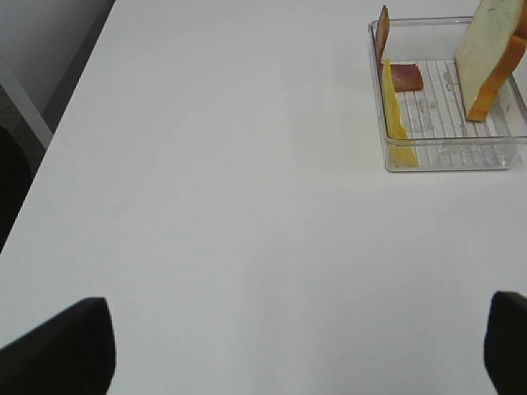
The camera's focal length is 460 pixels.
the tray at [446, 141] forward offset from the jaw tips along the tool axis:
12.0in.
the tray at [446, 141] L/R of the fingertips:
Right.
